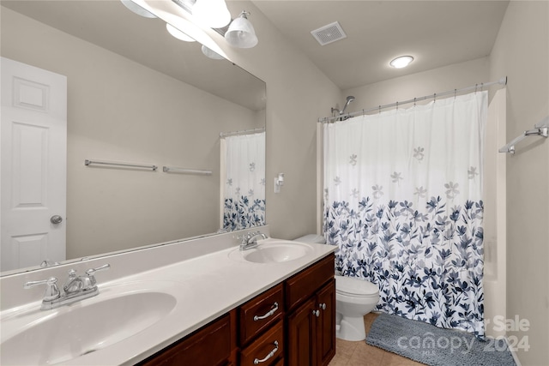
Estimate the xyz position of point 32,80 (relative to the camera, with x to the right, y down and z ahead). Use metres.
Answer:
(-0.82, -0.35, 0.84)

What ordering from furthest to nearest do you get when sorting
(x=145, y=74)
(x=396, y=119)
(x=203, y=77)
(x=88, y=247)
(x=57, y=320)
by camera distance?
(x=396, y=119) > (x=203, y=77) > (x=145, y=74) > (x=88, y=247) > (x=57, y=320)

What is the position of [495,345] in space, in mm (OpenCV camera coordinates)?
(1631, 1204, 1822)

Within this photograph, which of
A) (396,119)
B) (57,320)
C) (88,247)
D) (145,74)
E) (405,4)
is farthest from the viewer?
(396,119)

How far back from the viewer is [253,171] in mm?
1814

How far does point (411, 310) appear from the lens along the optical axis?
2.14 metres

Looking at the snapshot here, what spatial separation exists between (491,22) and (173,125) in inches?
104

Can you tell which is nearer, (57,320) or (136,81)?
(57,320)

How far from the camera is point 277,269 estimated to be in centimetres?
116

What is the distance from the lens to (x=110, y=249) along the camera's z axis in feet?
3.37

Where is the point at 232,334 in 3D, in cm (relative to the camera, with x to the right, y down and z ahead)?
(-14, 51, 84)

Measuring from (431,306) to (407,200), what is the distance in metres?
0.90

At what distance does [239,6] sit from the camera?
5.72 feet

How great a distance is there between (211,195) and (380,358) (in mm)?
1633

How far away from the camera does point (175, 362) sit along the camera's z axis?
0.65 meters

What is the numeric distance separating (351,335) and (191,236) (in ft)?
4.96

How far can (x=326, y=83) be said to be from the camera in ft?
9.60

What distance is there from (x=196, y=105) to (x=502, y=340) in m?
2.75

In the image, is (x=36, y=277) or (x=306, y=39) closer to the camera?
(x=36, y=277)

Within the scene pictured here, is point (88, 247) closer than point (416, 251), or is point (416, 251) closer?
point (88, 247)

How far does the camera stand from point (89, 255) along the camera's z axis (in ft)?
3.18

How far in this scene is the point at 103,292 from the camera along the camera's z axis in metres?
0.89

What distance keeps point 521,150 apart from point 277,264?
166cm
